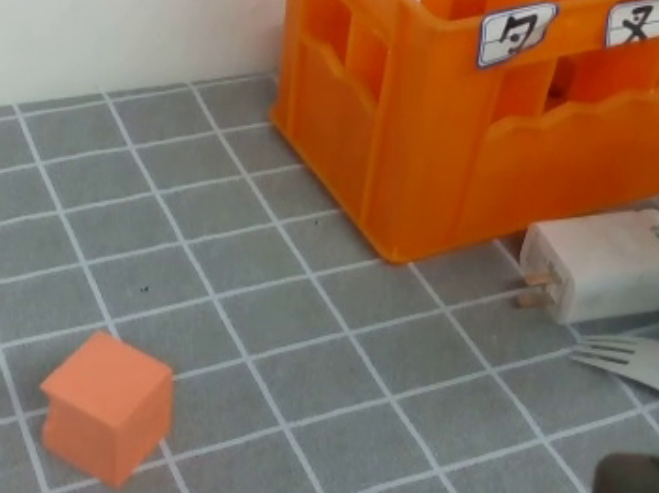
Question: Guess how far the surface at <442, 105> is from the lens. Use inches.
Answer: Around 18.7 in.

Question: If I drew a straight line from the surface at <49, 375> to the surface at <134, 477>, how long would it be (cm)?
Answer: Best guess: 6.2 cm.

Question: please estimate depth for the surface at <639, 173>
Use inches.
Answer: Estimated at 22.5 in.

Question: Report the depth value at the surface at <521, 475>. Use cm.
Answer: 45.4 cm or so.

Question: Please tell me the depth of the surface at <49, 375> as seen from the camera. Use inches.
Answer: Around 18.1 in.

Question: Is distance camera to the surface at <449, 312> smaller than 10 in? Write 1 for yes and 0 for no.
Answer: 0

